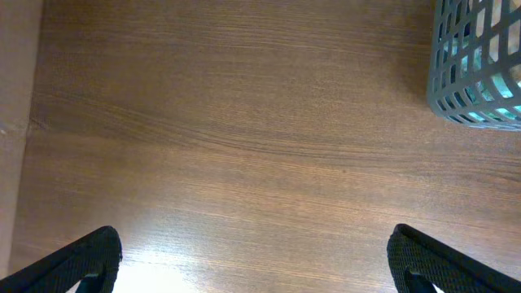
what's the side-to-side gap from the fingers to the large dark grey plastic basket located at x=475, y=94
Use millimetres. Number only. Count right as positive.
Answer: 205
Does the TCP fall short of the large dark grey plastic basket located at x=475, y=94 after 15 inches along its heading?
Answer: No
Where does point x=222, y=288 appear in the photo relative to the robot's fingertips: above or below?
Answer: Below
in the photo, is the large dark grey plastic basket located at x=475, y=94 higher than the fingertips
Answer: Yes
